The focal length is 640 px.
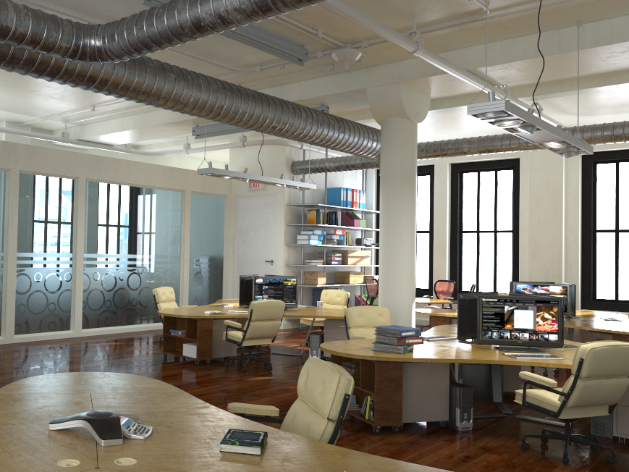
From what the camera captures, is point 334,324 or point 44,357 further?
point 334,324

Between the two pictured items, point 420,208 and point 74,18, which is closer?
point 74,18

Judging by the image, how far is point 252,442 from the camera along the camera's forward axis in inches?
119

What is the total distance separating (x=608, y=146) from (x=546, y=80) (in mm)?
4532

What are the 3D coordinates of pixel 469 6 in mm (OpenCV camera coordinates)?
(1657, -2528, 7626)

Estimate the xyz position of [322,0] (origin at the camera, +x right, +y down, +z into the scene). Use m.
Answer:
(0.05, -1.59, 4.44)

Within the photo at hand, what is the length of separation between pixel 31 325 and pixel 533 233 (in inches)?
422

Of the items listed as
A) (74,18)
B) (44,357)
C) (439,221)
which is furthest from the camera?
(439,221)

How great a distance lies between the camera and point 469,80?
9.17 meters

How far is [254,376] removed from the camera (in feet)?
28.6

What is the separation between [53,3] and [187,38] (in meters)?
2.75

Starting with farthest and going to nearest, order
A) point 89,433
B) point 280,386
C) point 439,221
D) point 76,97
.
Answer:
1. point 439,221
2. point 76,97
3. point 280,386
4. point 89,433

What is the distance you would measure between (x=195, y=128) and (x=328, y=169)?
327 cm

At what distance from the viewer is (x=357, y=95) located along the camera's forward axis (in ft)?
33.9

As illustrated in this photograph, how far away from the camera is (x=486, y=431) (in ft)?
22.1

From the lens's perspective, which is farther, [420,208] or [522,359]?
[420,208]

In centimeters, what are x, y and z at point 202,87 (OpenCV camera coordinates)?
(-129, -174, 742)

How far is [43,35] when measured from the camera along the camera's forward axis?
5.06m

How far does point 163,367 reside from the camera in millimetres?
8968

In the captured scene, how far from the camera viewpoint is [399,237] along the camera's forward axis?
985 cm

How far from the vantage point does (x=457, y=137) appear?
15821 millimetres

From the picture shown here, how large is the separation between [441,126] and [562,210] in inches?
121

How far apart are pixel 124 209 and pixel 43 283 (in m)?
2.39
